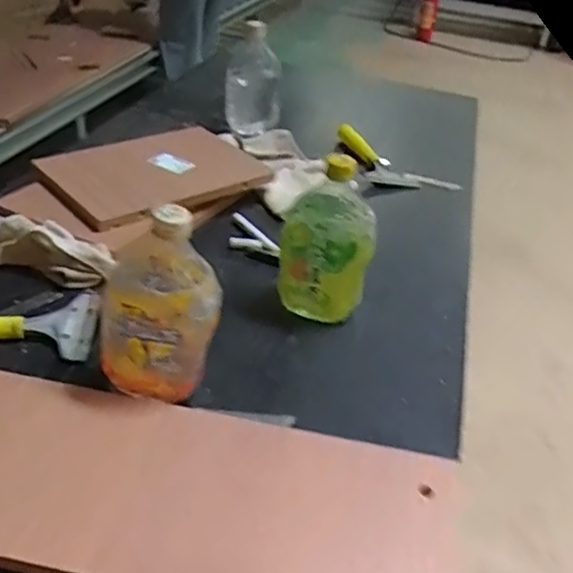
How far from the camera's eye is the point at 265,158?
1.108 metres

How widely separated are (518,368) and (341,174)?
137.8 centimetres

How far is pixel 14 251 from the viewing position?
744mm

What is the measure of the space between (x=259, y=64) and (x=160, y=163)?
1.086 feet

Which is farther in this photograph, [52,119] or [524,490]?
[52,119]

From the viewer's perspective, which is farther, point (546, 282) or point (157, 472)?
point (546, 282)

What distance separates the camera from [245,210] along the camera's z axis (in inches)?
36.86

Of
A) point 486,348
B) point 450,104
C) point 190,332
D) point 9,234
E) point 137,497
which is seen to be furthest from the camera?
point 486,348

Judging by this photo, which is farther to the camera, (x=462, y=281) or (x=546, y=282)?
(x=546, y=282)

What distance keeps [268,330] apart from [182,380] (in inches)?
6.80

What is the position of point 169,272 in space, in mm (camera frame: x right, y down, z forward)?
(-113, -14, 591)

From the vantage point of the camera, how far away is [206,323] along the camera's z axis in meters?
0.551

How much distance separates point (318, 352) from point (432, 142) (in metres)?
0.832

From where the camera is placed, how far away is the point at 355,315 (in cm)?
73.8

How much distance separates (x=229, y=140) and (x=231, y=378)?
1.958 feet

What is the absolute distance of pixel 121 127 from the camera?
50.10 inches

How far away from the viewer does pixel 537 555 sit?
1.345 metres

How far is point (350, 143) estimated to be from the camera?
119.1 cm

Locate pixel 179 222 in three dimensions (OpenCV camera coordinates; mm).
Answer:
(-88, -53, 508)

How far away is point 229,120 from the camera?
3.898ft

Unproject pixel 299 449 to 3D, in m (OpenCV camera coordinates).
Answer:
(0.011, 0.143, 0.541)

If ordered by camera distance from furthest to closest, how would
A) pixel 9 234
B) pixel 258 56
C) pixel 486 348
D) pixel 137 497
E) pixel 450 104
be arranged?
1. pixel 486 348
2. pixel 450 104
3. pixel 258 56
4. pixel 9 234
5. pixel 137 497

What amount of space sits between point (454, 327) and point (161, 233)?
410mm
